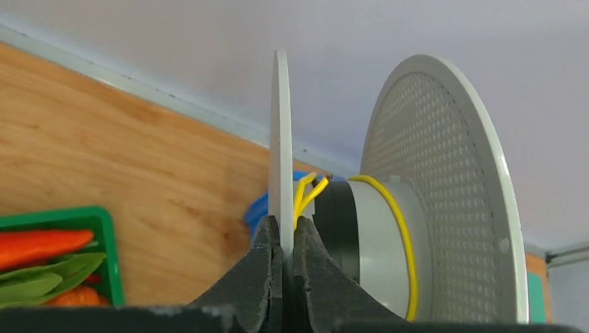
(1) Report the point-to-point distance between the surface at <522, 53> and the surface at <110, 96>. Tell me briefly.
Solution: About 51.8 centimetres apart.
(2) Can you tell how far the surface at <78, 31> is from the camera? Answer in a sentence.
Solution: I'd estimate 55.2 centimetres.
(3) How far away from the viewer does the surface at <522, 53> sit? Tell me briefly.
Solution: 48.8 centimetres or so.
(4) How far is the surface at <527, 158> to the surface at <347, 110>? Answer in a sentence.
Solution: I'd say 29.0 centimetres.
